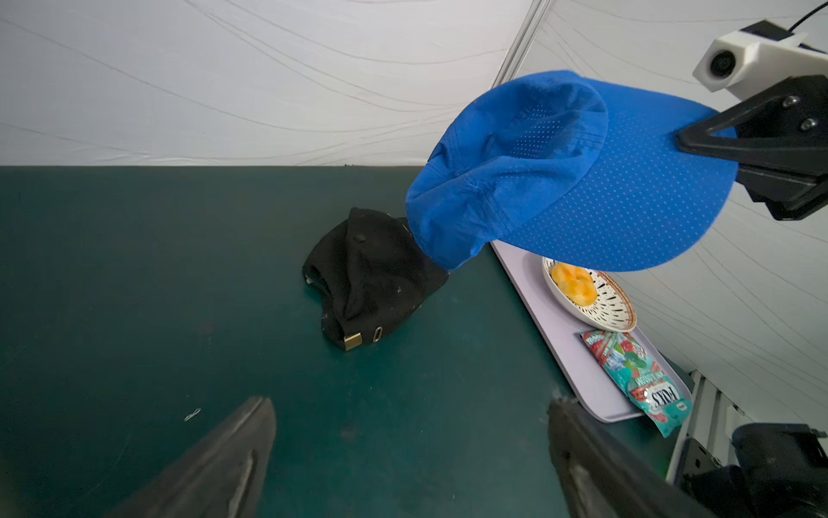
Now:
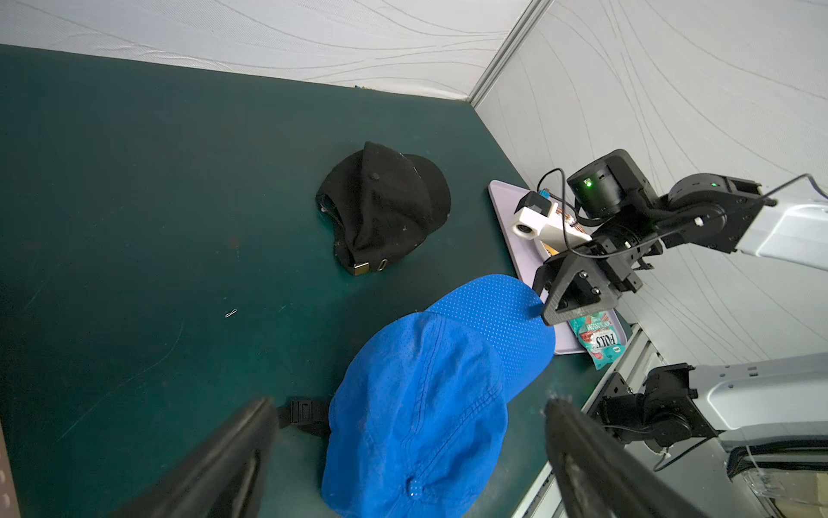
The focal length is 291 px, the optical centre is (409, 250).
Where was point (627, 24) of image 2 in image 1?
[592, 72]
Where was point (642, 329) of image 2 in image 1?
[705, 377]
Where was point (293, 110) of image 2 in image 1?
[282, 191]
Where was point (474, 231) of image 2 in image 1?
[481, 286]
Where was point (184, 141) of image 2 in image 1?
[165, 230]
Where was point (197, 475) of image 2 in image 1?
on the gripper
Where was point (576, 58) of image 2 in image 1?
hidden
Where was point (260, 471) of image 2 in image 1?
on the gripper
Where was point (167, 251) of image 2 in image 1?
[126, 347]
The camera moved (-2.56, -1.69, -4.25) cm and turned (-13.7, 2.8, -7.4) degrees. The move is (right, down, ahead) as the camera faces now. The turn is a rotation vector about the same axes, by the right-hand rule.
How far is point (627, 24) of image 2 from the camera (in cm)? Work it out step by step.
Match in image 1: (592, 72)
Lens distortion: small, but non-square pixels can throw off triangulation
Estimated depth: about 60.2 cm
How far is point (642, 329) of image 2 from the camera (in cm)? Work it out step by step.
Match in image 1: (705, 377)
Lens distortion: small
Without the rotation = (705, 377) rotated by (13.7, -2.8, 7.4) degrees = (644, 328)
Shift in x = 644 - 642 = 2 px, too small to triangulate
Estimated depth: about 70.1 cm
